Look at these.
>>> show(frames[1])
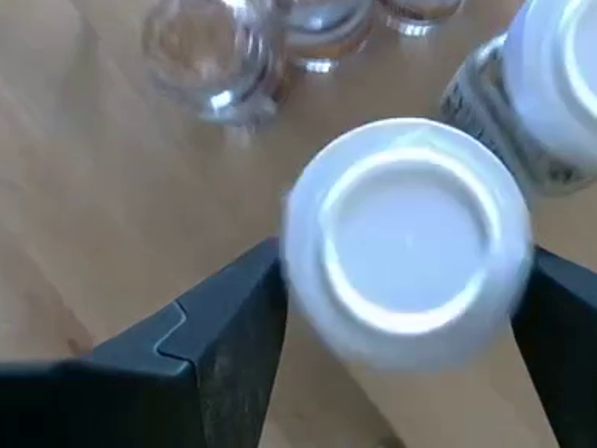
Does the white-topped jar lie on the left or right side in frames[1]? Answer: Right
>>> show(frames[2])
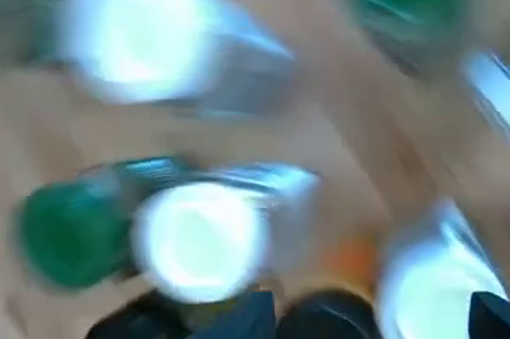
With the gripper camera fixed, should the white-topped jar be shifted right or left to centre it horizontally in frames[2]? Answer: Left
